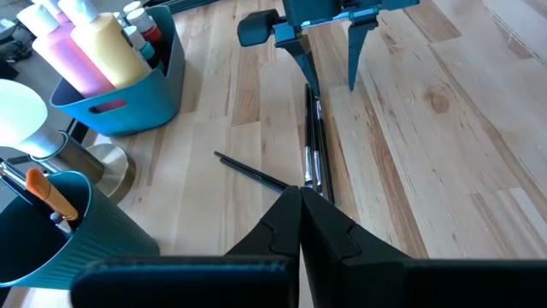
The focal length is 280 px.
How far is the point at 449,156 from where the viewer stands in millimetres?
254

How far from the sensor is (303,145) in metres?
0.303

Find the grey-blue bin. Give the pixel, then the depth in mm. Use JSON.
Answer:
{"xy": [128, 111], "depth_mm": 344}

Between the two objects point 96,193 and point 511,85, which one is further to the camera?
point 511,85

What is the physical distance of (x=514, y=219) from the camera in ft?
0.692

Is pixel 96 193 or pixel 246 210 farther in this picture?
pixel 246 210

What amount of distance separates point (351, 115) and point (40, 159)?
0.323 metres

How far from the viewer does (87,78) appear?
0.324 metres

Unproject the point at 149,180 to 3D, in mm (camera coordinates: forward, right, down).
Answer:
(329, -150, 28)

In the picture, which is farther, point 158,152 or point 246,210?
point 158,152

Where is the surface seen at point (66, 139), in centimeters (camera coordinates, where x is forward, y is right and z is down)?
(27.9, -21.3, -1.7)

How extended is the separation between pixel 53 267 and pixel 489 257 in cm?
29.4

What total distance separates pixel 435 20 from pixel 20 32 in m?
4.262

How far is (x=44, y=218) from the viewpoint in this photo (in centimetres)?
21.7

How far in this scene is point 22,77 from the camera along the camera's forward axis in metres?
2.790

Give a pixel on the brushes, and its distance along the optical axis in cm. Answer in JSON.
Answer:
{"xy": [317, 162], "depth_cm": 28.3}

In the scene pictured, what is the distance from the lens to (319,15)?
0.784 feet

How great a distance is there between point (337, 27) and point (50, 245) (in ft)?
1.410

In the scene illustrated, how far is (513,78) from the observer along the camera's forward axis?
0.286 metres
